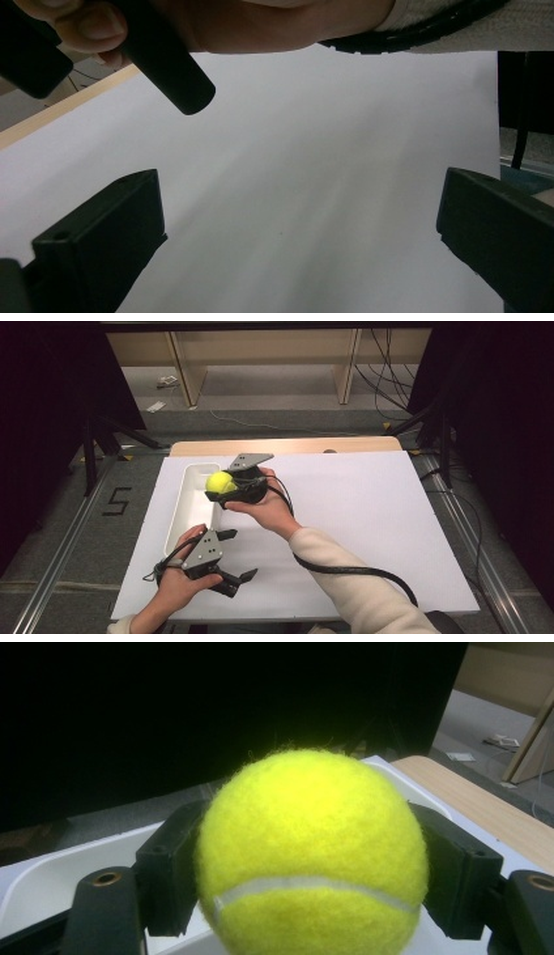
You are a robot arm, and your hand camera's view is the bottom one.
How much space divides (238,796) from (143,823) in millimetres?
1388

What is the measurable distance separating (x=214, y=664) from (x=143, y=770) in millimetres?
478

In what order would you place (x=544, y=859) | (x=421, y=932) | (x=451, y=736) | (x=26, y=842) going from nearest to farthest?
(x=421, y=932), (x=544, y=859), (x=26, y=842), (x=451, y=736)

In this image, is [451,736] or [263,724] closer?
[263,724]

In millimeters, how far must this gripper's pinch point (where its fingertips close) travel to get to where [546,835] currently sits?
390

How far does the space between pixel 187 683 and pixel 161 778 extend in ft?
1.309

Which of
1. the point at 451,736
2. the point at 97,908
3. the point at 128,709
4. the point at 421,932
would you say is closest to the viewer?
the point at 97,908

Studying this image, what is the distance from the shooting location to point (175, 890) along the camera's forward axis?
0.067 m

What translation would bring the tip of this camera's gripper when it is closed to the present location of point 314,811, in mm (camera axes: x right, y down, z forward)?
(0, -4, -48)

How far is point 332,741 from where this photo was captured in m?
1.376

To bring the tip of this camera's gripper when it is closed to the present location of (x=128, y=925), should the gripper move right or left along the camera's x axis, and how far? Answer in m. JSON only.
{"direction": "left", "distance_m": 0.035}

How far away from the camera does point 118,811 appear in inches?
54.00

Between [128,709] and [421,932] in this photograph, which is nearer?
[421,932]

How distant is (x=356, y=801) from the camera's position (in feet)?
0.223

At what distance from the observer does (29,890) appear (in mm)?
176

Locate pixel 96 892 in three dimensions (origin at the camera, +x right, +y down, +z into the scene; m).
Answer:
(-0.037, 0.020, 0.058)

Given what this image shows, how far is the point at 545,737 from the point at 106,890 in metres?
1.813

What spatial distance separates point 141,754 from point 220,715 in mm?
321

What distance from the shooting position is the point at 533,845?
0.326 meters

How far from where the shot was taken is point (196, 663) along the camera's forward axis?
908 millimetres

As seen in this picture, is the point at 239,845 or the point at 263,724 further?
the point at 263,724

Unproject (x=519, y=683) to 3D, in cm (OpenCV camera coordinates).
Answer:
(115.9, -55.2, 134.8)

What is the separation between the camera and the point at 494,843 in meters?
0.305

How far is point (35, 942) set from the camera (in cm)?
6.0

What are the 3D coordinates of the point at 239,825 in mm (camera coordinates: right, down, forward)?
(-9, 7, 69)

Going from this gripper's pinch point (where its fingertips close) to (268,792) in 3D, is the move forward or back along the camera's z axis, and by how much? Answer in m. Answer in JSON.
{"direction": "back", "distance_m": 0.044}

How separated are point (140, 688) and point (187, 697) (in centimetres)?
14.6
